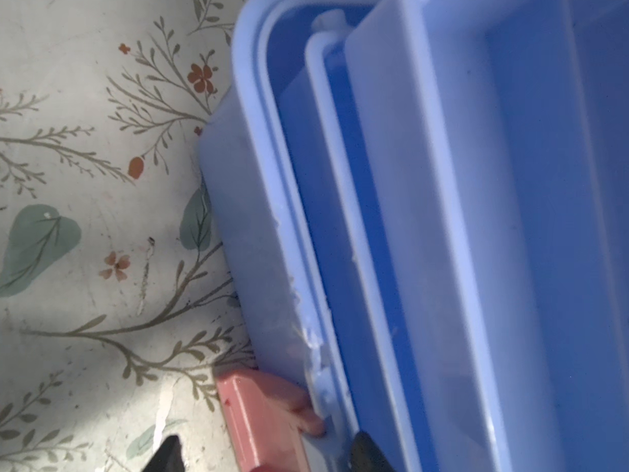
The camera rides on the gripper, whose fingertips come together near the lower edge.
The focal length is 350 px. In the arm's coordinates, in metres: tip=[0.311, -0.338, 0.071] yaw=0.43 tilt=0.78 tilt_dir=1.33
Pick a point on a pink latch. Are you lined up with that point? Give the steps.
Pink latch: at (269, 414)
Where the gripper would land, going straight down: (186, 404)
Error right in the picture ≈ 0.021 m
Error up in the picture ≈ 0.002 m
Picture right, in the arm's axes = (cos(yaw), sin(yaw)) = (cos(0.43), sin(0.43)) = (0.909, 0.417)
Picture up, in the arm's axes = (-sin(yaw), cos(yaw)) = (-0.417, 0.909)
Move = error right · picture right + error up · picture up = 0.021 · (0.909, 0.417) + 0.002 · (-0.417, 0.909) = (0.018, 0.011) m
Goal = tip + move = (0.311, -0.338) + (0.018, 0.011) = (0.329, -0.327) m
Length of the move = √(0.018² + 0.011²) = 0.021 m
Lined up (within 0.02 m)? 0.021 ≥ 0.02, so no
